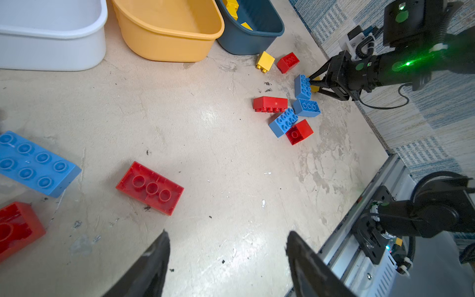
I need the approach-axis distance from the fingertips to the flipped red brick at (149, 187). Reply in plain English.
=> The approach-axis offset between the TCP and the flipped red brick at (149, 187) is 3.4 in.
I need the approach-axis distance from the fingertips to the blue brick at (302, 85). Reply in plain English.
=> The approach-axis offset between the TCP and the blue brick at (302, 85) is 14.2 in.
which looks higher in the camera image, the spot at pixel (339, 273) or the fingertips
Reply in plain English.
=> The fingertips are higher in the camera image.
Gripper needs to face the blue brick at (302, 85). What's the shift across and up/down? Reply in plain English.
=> Getting the TCP in line with the blue brick at (302, 85) takes 7.4 in to the right and 0.9 in up.
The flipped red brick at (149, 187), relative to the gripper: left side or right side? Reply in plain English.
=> Measured against the claw, the flipped red brick at (149, 187) lies left.
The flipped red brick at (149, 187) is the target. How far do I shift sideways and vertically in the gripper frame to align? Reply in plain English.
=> The in-plane displacement from the gripper axis to the flipped red brick at (149, 187) amounts to 3.4 in to the left and 1.5 in down.
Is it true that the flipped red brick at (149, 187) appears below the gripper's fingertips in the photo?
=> No.
